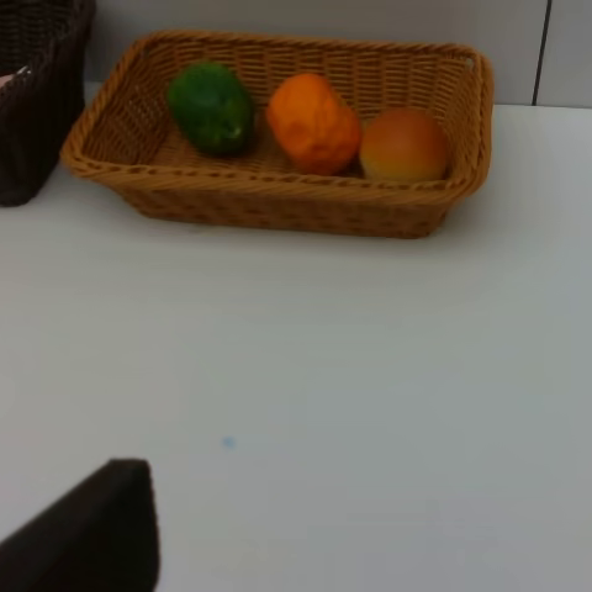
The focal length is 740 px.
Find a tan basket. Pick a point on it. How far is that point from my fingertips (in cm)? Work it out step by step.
Where the fingertips would meet: at (412, 491), depth: about 12.0 cm
Tan basket: at (275, 205), depth: about 48.2 cm
Ahead = object depth - fingertip depth = 48.2 - 12.0 = 36.2 cm
Right of the fingertips: about -7.5 cm
Down from the fingertips: about -9.3 cm
Straight-line distance = sqrt(ahead^2 + right^2 + down^2) = sqrt(36.2^2 + (-7.5)^2 + (-9.3)^2) = 38.1 cm
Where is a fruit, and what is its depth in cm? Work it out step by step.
Position in the image: (211, 106)
Edges: (181, 133), (244, 88)
Size in pixels = sqrt((244 - 181)^2 + (133 - 88)^2) = 77 px
Actual size: about 5.7 cm
Distance = focal length * actual size / size in pixels = 740 * 5.7 / 77 = 54.8 cm
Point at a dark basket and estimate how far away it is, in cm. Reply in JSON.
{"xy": [35, 122], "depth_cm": 51.6}
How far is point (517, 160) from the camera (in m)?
0.560
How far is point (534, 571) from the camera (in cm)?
34.3
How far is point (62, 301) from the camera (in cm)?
46.8
